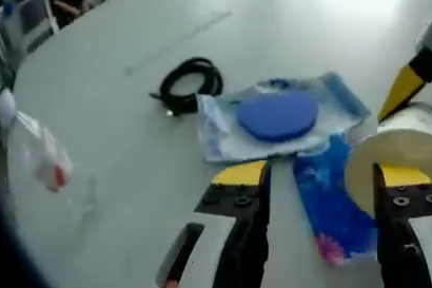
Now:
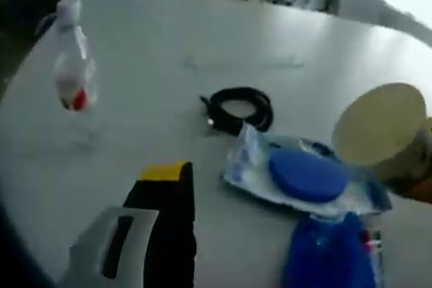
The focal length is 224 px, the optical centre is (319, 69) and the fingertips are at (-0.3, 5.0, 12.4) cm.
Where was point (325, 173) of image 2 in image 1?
[293, 106]
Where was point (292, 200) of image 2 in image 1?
[275, 148]
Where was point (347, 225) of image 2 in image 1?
[335, 149]
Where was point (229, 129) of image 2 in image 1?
[186, 109]
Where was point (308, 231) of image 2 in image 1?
[304, 170]
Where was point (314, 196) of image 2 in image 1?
[293, 134]
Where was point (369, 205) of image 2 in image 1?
[348, 119]
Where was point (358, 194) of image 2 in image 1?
[333, 113]
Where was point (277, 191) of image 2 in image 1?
[258, 145]
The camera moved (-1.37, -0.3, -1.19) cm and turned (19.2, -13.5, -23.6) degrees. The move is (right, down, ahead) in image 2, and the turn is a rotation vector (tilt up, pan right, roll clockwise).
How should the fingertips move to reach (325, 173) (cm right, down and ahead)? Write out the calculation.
Match in image 1: (293, 106)
Lens distortion: small
With the camera's turn undone = (293, 106) rotated by (-19.2, 13.5, 23.6) degrees = (314, 184)
Shift in x = 314 - 325 = -11 px
Pixels from centre = 314 - 319 = -5 px
Depth = (focal length * move right - pixels from centre * move ahead) / shift = (224 * (-1.37) - (-5) * (-1.19)) / (-11) = (-306.88 - 5.95) / (-11) = -312.83 / (-11) = 28.4 cm
Right of the camera: about 0.8 cm
Down from the camera: about 14.2 cm
From the fingertips = (right, down, depth) - fingertips = (0.8, 14.2, 28.4) - (-0.3, 5.0, 12.4) = (1.1, 9.2, 16.0) cm
Is that point where the fingertips would close? no
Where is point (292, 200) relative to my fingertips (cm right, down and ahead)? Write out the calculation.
Match in image 1: (275, 148)
Lens distortion: too large to triangulate
Estimated depth: about 22.1 cm
Right of the camera: about -3.0 cm
Down from the camera: about 14.8 cm
From the fingertips = (right, down, depth) - fingertips = (-3.0, 14.8, 22.1) - (-0.3, 5.0, 12.4) = (-2.7, 9.8, 9.7) cm
Is that point where the fingertips would close? no
